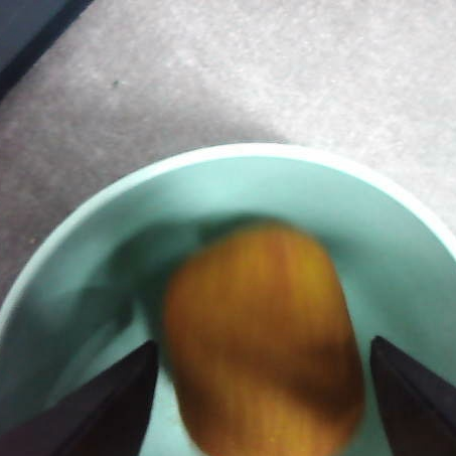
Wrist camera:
Input: In the wrist-mounted camera's frame, is an up or a down shift needed to point at the smooth bowl at x=420, y=252?
Output: up
Input: which direction should the robot hand go, and how much, to face the blurred oval fruit at x=261, y=347 straight on
Output: left: 0.2cm and up: 1.0cm
Input: How far forward until the jaws are level with the smooth bowl at x=420, y=252?
Output: around 0.6cm
Input: On which side, left or right, of the fingers is the smooth bowl at x=420, y=252?
Output: right
Input: Estimate depth: the blurred oval fruit at x=261, y=347.
Output: around 10.8cm
